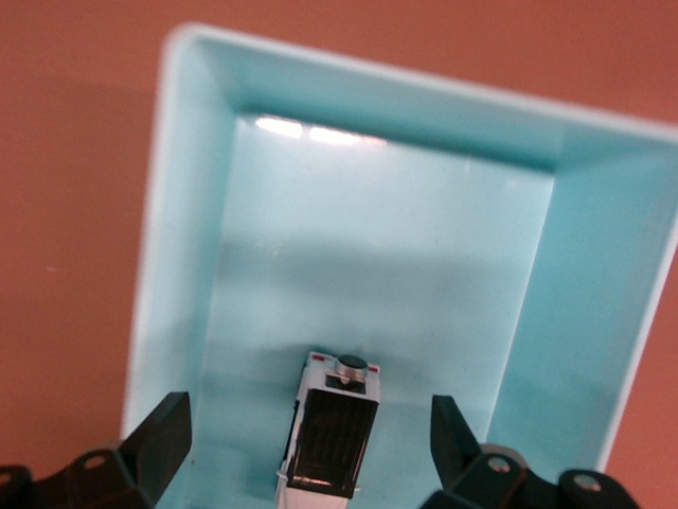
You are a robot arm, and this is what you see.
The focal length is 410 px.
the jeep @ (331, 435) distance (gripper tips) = 4 inches
